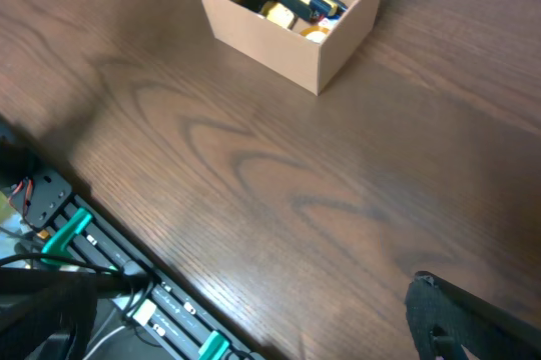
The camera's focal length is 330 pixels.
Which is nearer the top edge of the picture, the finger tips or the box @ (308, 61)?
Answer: The box @ (308, 61) is nearer the top of the picture than the finger tips.
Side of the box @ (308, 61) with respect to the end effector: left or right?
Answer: Right, that's it.
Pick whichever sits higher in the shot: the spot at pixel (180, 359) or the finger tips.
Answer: In the shot, the finger tips appear higher than the spot at pixel (180, 359).
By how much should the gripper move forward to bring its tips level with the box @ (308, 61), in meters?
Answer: 0.341 m along the approach axis.
